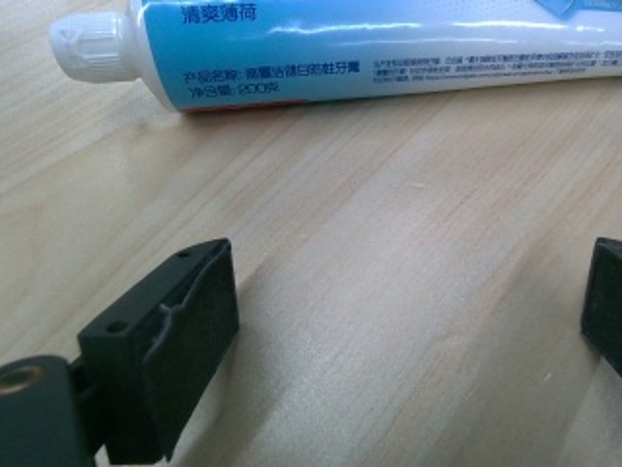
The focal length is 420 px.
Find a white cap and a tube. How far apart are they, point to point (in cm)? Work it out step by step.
White cap: pixel (90, 43), depth ≈ 11.4 cm
Tube: pixel (218, 53), depth ≈ 11.5 cm
Offset in the image plane ≈ 3.5 cm
Depth offset = 11.5 - 11.4 = 0.1 cm
Distance = √(offset in the image plane² + depth offset²) = √(3.5² + 0.1²) = 3.5 cm
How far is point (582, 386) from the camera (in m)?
0.097
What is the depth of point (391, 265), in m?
0.112
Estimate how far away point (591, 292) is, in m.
0.085
